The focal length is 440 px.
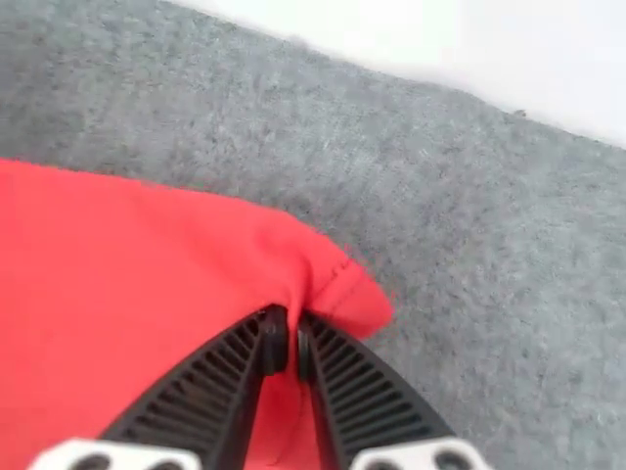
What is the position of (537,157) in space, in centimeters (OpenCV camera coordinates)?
(13.2, -4.8, 27.1)

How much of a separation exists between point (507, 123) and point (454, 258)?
101 millimetres

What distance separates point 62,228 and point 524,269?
22.3cm

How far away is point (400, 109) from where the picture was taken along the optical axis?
10.35 inches

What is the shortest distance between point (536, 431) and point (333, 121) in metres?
0.19

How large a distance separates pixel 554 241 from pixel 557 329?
50 millimetres

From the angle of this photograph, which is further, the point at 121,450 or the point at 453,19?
the point at 453,19

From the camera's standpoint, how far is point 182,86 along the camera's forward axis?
23.8 cm

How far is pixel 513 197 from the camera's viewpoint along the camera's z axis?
25.7 centimetres

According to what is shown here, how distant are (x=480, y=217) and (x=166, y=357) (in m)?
0.18

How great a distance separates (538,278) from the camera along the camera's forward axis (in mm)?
244

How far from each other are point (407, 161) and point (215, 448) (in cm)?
20.1

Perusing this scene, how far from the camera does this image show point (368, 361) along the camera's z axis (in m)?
0.10

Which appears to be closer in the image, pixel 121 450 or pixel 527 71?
pixel 121 450

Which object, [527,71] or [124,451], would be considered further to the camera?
[527,71]

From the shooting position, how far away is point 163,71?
23.9 centimetres

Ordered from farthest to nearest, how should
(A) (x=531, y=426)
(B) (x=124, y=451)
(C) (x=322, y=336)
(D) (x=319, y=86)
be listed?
(D) (x=319, y=86), (A) (x=531, y=426), (C) (x=322, y=336), (B) (x=124, y=451)

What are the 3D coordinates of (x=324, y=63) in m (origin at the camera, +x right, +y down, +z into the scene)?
(0.001, -0.103, 0.263)

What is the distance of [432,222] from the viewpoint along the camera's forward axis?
0.788ft

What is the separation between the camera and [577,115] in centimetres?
28.1

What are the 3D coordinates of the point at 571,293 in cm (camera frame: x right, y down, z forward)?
(13.9, 3.2, 24.6)

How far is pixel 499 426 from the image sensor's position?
0.705 ft

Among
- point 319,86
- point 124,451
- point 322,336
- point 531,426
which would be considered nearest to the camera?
point 124,451
